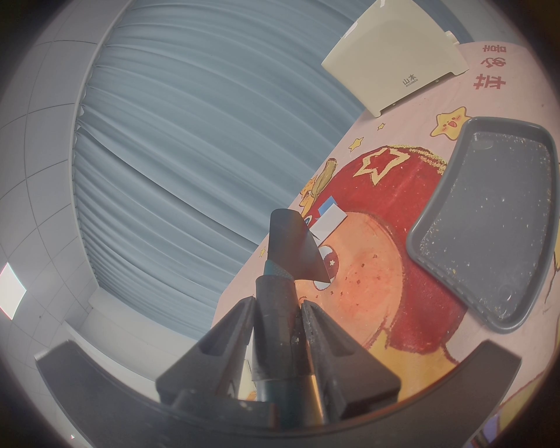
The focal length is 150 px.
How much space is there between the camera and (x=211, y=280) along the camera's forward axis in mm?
1378

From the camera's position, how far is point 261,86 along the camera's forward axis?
630mm

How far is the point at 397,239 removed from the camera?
120 mm

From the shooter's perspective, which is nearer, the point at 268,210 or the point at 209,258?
the point at 268,210

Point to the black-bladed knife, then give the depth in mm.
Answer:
(298, 247), 149 mm

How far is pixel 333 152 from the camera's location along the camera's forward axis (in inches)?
14.57

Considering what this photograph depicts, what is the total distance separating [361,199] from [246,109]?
82.2 cm

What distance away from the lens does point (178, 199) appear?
939 millimetres

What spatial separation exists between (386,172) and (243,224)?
37.44 inches

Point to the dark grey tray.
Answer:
(495, 232)

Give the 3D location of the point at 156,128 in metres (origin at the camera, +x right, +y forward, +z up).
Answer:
(-0.799, 0.719, 0.619)

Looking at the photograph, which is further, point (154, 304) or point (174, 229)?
point (154, 304)

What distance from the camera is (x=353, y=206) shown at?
0.667ft

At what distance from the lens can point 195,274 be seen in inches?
53.11

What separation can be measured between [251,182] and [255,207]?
0.16 m

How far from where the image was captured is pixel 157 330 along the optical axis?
6.456 ft

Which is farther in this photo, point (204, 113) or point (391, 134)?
point (204, 113)

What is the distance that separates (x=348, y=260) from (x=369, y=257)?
28mm

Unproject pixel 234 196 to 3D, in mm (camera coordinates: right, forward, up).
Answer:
(-285, 929, 171)
